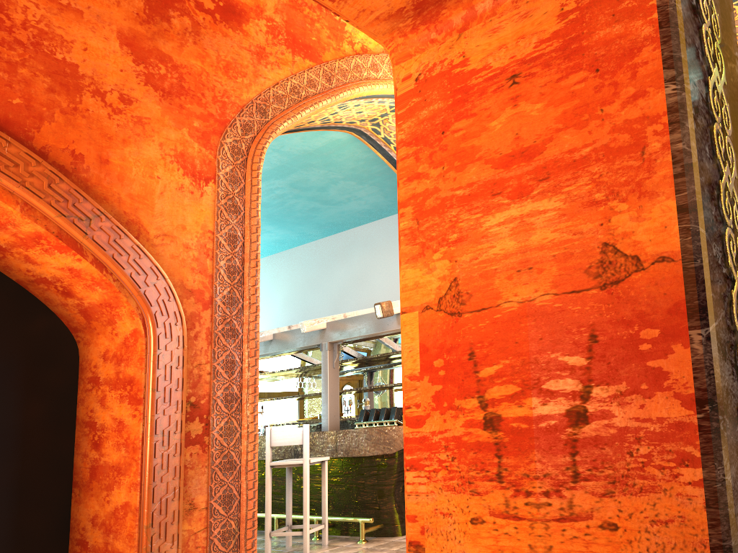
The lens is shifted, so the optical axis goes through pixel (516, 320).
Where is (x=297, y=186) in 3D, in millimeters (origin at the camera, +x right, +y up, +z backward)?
(-2926, 1762, -8089)

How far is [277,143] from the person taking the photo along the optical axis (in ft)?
22.4

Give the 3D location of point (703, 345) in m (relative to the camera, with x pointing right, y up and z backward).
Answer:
(0.50, -0.07, -1.64)

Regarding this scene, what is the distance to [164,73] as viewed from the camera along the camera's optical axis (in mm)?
3787

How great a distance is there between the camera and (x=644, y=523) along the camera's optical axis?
65.7 inches

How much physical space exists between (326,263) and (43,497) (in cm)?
685

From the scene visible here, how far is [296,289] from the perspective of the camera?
10.6m

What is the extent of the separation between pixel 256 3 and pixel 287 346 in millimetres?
4700

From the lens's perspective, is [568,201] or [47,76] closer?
[568,201]

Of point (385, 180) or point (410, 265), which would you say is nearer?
point (410, 265)

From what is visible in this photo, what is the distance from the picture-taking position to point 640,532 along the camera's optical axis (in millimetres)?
1672

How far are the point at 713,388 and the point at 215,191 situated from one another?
357 centimetres

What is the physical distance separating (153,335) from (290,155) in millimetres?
4206

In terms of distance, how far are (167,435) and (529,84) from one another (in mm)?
2869

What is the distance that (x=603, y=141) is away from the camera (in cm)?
186

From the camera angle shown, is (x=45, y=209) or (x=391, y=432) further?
(x=391, y=432)

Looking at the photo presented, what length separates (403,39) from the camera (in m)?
2.34

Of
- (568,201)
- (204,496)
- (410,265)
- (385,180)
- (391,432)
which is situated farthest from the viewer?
(385,180)

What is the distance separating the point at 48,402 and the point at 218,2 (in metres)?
2.81

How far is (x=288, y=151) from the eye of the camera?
23.1ft

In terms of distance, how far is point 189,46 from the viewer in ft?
13.0

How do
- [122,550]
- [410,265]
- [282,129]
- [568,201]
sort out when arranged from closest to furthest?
[568,201]
[410,265]
[122,550]
[282,129]

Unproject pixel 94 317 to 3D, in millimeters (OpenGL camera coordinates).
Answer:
(-2536, 15, -3680)
